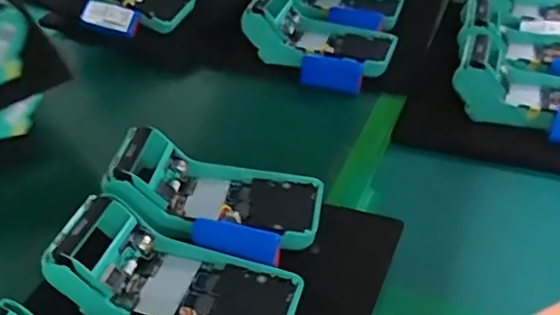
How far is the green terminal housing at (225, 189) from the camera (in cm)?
45.8
